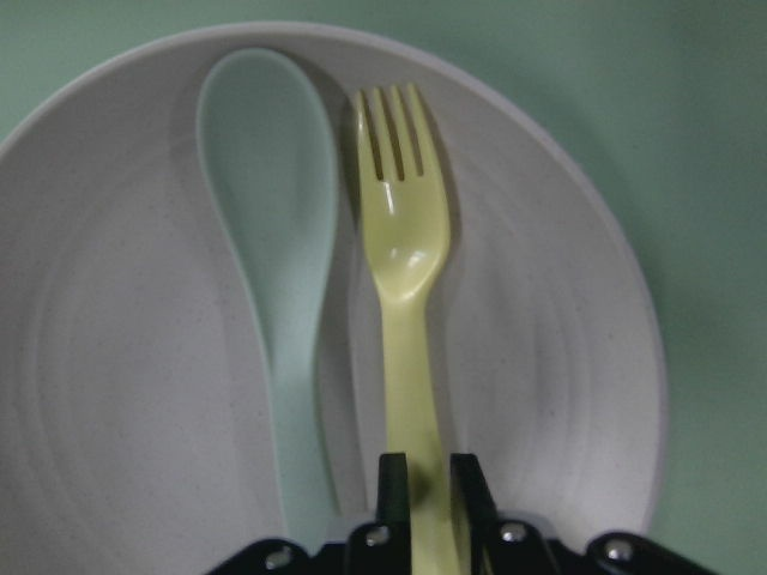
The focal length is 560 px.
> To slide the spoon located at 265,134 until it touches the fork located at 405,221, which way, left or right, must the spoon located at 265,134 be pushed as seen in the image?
Right.
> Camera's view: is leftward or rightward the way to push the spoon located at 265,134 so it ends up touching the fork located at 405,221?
Rightward.
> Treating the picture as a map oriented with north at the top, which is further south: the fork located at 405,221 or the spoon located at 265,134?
The fork.
